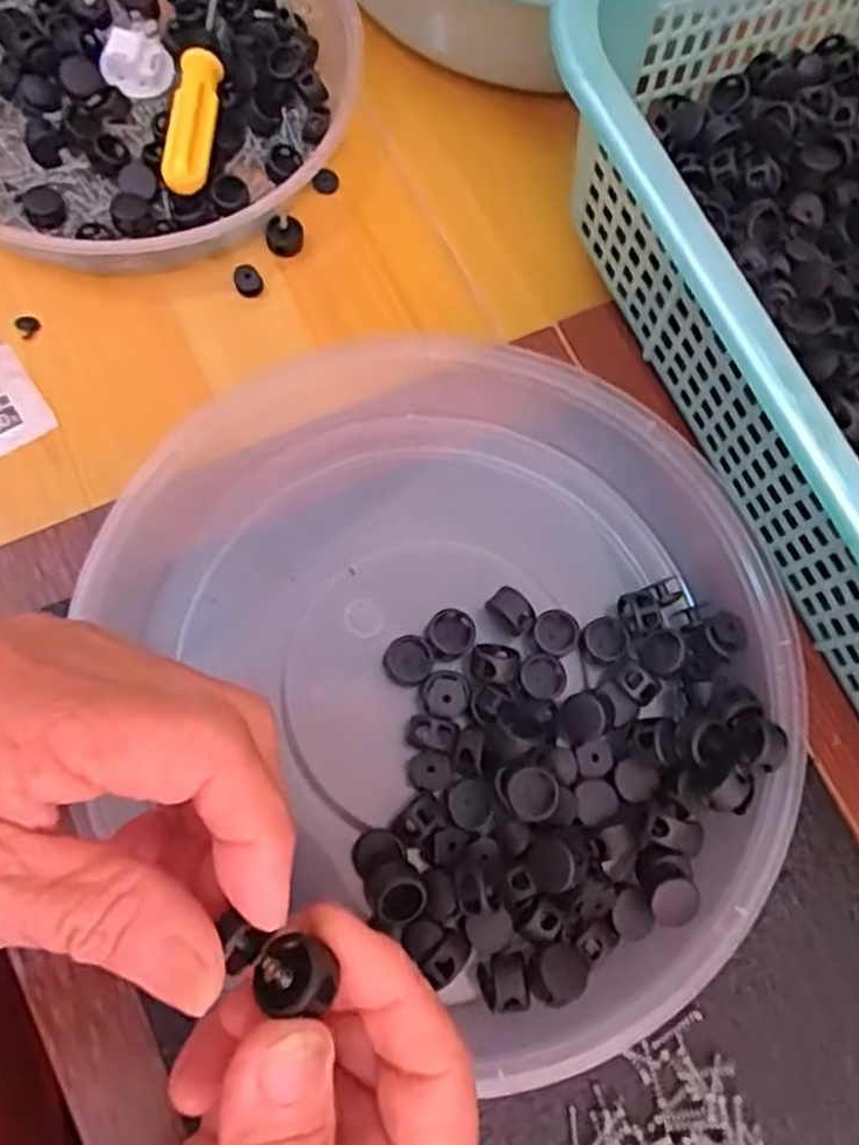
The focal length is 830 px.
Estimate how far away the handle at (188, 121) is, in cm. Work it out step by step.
Endpoints: (205, 49), (180, 196)
Actual span ≈ 6.8 cm
Span in the image = √((205 - 180)² + (196 - 49)²) = 149 px
Distance = focal length · actual span / span in the image = 830 · 6.8 / 149 = 37.9 cm
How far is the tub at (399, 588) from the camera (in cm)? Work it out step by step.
Endpoints: (227, 392), (714, 979)
Actual span ≈ 26.6 cm
Span in the image = √((714 - 227)² + (979 - 392)²) = 763 px
Distance = focal length · actual span / span in the image = 830 · 26.6 / 763 = 28.9 cm
